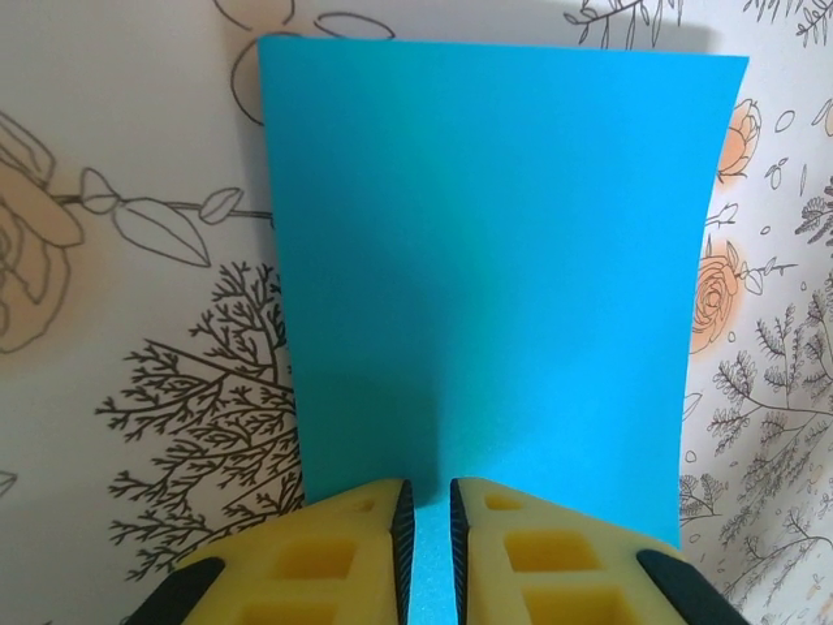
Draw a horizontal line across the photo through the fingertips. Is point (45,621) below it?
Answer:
Yes.
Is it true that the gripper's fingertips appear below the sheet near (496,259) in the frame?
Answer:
Yes.
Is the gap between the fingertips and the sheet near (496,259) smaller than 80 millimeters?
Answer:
Yes.
